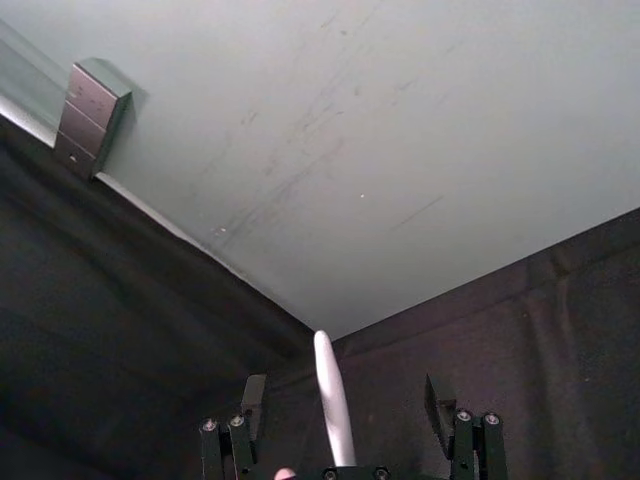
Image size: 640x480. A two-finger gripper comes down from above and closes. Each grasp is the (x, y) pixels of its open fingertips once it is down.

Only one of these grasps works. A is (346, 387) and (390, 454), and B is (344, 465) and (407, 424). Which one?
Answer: B

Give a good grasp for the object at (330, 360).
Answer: [[340, 436], [388, 399]]

